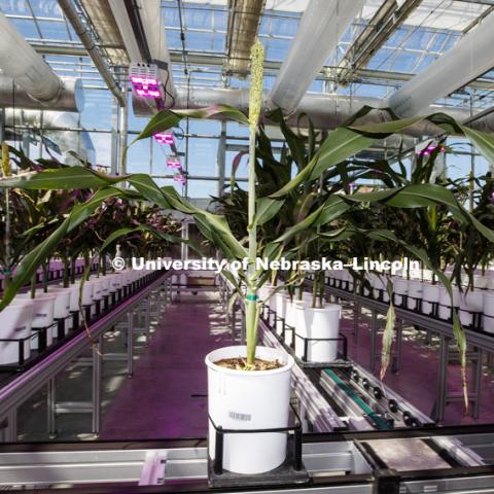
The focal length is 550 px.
Check which of the metal support column seen at 97,385 and the white bucket seen at 249,410 is farther from the camera.
(a) the white bucket
(b) the metal support column
Answer:
b
Straight-line distance, the metal support column seen at 97,385 to the tall green plant stem seen at 251,204?
(a) 3.8ft
(b) 17.3ft
(c) 8.1ft
Answer:
c
Work out how far the black plastic base seen at 260,479 is from the camera's viewpoint.
(a) 2.8ft
(b) 4.6ft
Answer:
b
From the camera, how far is the tall green plant stem seen at 251,204?
(a) 7.9ft
(b) 3.1ft
(c) 4.9ft
(d) 12.7ft
Answer:
c
Looking at this photo, what's the depth of the point at 233,382?
(a) 8.3ft
(b) 1.5ft
(c) 2.6ft
(d) 4.6ft
Answer:
d
Would the point at 483,36 be farther from the viewpoint than the point at 310,334?
(a) No
(b) Yes
Answer:
b
Estimate the camera's range to the point at 152,79.
(a) 10.0ft
(b) 16.1ft
(c) 6.2ft
Answer:
b
how far apart the white bucket seen at 249,410 and the black plastic base seen at 260,479
(a) 0.4ft
(b) 0.1ft
(c) 0.6ft
(d) 0.2ft
Answer:
c
